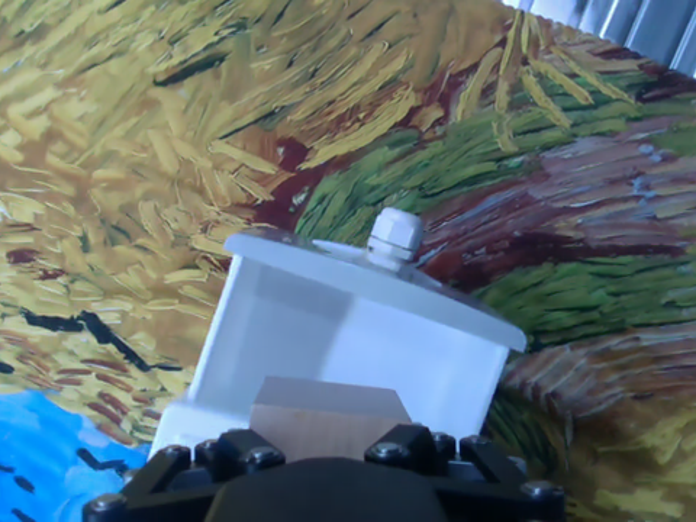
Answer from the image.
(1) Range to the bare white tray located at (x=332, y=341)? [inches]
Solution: Maybe 17.1 inches.
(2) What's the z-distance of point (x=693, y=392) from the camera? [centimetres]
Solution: Estimated at 54.2 centimetres.
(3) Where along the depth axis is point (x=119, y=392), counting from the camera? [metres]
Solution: Close to 0.543 metres.
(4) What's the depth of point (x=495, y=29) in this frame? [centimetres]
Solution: Depth: 51.0 centimetres.
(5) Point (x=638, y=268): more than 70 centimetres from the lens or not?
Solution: No.
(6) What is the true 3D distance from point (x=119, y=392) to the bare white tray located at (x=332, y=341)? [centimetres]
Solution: It comes to 21.8 centimetres.
